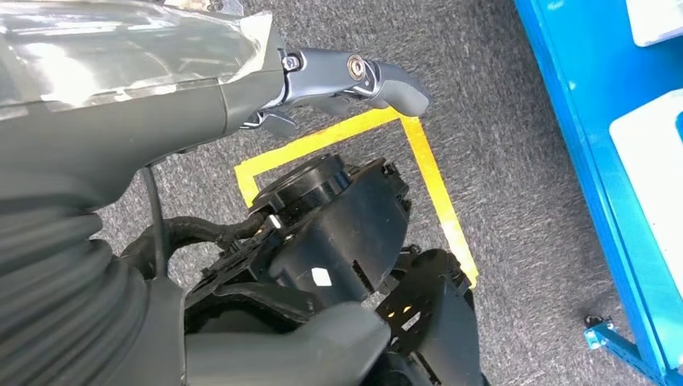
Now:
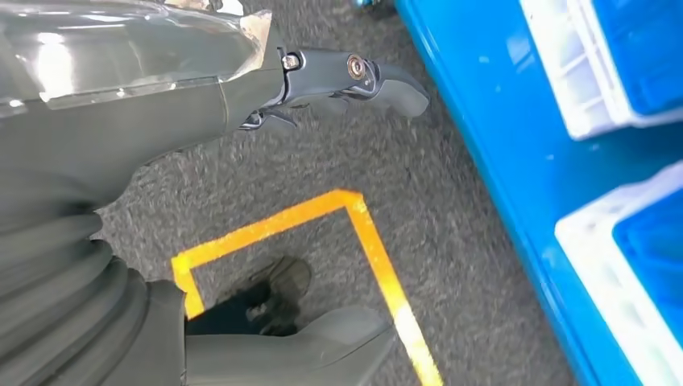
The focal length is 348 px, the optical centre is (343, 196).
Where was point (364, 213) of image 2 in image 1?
[416, 125]
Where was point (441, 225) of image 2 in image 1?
[486, 137]
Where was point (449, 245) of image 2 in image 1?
[492, 155]
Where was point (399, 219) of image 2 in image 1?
[448, 131]
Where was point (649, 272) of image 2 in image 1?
out of view
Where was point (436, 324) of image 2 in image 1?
[475, 224]
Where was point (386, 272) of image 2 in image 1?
[434, 178]
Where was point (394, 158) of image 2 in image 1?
[446, 72]
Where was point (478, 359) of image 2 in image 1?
[510, 253]
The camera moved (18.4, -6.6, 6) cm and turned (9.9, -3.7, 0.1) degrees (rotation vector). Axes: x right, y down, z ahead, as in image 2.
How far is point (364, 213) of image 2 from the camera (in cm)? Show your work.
Same point in image 1: (416, 125)
Lens distortion: small
With the camera's turn undone = (416, 125) rotated by (-9.9, 3.7, -0.1) degrees = (438, 185)
Parallax in x = 438 - 364 = 74 px
Pixels from centre = 438 - 343 = 95 px
Depth = (focal length * move right - pixels from centre * move ahead) / parallax = (348 * 18.4 - 95 * 6) / 74 = (6403.2 - 570) / 74 = 5833.2 / 74 = 78.8 cm
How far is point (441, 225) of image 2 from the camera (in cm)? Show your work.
Same point in image 1: (486, 137)
Lens distortion: small
With the camera's turn undone = (486, 137) rotated by (-9.9, 3.7, -0.1) degrees = (511, 197)
Parallax in x = 511 - 441 = 70 px
Pixels from centre = 511 - 343 = 168 px
Depth = (focal length * move right - pixels from centre * move ahead) / parallax = (348 * 18.4 - 168 * 6) / 70 = (6403.2 - 1008) / 70 = 5395.2 / 70 = 77.1 cm
